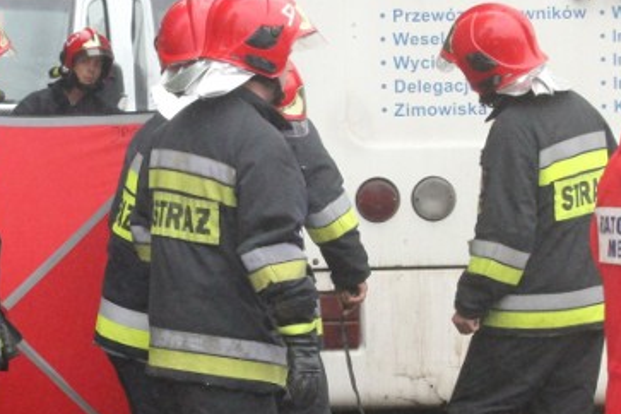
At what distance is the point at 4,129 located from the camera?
8.96 meters

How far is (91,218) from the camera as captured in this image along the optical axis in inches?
352

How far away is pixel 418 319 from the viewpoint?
760 centimetres

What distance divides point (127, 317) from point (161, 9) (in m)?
4.92

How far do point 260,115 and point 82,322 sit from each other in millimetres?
2746

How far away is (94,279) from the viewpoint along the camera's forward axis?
9005 mm

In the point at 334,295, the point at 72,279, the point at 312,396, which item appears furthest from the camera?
the point at 72,279

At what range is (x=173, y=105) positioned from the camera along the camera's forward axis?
6.38 meters

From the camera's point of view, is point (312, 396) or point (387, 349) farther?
point (387, 349)

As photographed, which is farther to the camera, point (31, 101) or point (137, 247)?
point (31, 101)

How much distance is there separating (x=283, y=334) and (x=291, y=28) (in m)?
0.92

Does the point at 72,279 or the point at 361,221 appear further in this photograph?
the point at 72,279

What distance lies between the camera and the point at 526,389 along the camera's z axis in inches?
275

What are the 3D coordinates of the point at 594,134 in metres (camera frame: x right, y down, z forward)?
(0.89, -0.23, 6.97)

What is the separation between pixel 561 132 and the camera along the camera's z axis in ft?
22.7

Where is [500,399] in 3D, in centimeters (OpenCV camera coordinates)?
(60, 61, 698)

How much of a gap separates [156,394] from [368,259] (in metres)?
0.97

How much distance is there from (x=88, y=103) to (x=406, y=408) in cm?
342

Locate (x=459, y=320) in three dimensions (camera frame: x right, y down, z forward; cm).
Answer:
(47, 36, 696)

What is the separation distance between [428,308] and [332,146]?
65 centimetres

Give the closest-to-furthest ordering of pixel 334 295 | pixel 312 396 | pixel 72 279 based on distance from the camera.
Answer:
pixel 312 396
pixel 334 295
pixel 72 279

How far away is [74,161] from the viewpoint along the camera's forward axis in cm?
898

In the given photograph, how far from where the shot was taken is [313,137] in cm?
693
